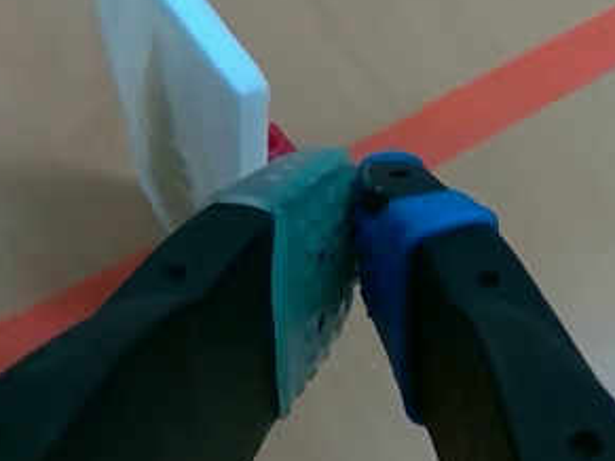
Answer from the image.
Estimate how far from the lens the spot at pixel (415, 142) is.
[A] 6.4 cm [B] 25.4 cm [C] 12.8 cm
[B]
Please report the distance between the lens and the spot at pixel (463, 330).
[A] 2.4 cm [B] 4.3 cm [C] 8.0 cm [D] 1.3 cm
[C]
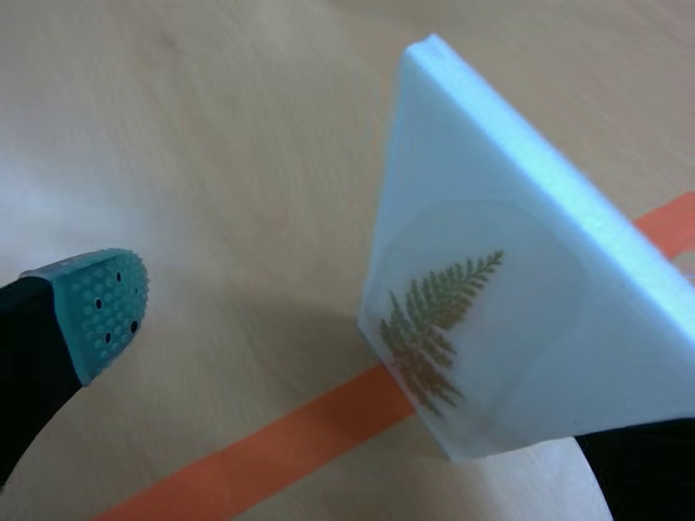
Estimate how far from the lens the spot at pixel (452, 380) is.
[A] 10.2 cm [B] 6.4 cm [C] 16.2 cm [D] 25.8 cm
[A]
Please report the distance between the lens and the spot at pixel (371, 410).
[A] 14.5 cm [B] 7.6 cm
[A]
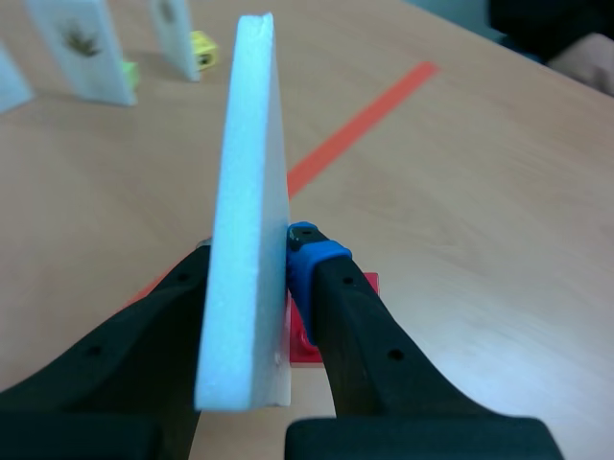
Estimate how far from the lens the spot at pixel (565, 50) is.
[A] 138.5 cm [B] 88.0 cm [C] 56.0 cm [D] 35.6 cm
[C]
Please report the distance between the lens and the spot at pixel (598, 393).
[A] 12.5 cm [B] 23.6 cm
[B]
